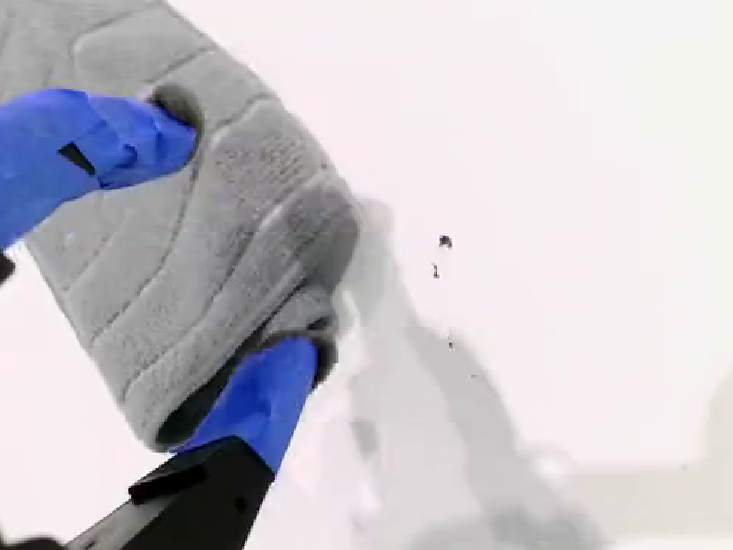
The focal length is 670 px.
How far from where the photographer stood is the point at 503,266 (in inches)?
6.99

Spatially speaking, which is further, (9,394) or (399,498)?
(9,394)

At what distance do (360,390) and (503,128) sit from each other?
0.088 metres

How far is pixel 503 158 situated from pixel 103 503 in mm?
206

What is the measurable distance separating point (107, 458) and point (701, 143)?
233 millimetres

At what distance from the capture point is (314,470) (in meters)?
0.217

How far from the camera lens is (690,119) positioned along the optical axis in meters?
0.149

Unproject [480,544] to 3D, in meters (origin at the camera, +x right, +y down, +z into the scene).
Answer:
(0.033, 0.077, 0.192)

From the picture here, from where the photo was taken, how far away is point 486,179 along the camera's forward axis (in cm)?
17.5

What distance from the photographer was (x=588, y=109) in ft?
0.524

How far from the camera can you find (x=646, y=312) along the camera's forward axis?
16.1 centimetres

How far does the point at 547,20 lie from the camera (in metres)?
0.159

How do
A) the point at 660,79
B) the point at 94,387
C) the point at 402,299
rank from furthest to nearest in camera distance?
the point at 94,387
the point at 402,299
the point at 660,79

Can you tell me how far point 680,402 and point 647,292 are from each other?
2.7cm

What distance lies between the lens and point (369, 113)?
7.36 inches

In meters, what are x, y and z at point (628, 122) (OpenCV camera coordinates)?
(0.060, -0.035, 0.156)

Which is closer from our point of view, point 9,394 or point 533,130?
point 533,130
